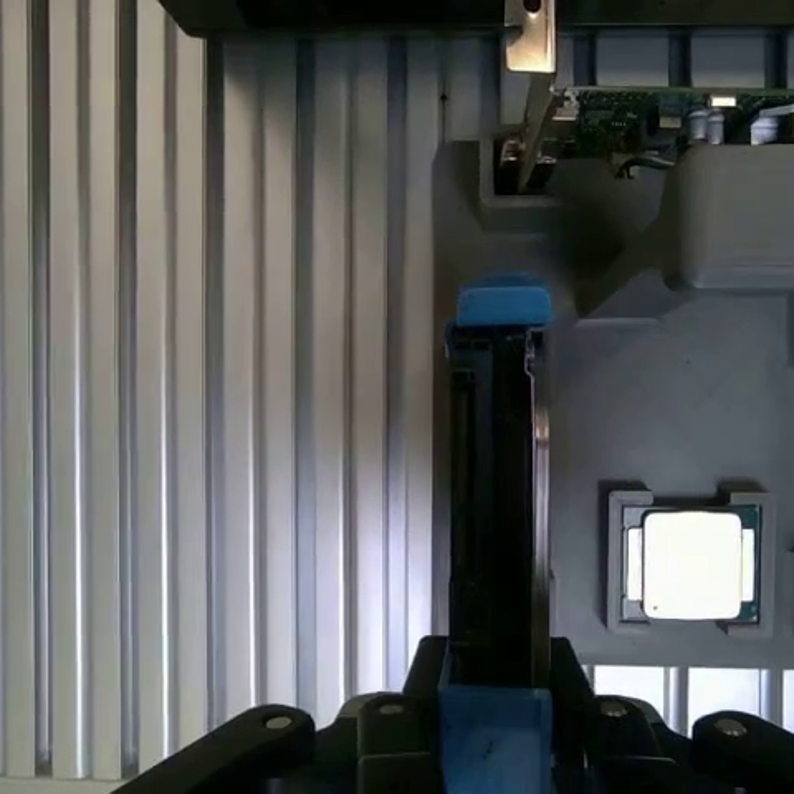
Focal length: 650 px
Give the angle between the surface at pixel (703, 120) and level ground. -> About 55°.
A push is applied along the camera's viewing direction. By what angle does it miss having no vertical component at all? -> About 83°.
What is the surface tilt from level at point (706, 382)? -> About 1°.
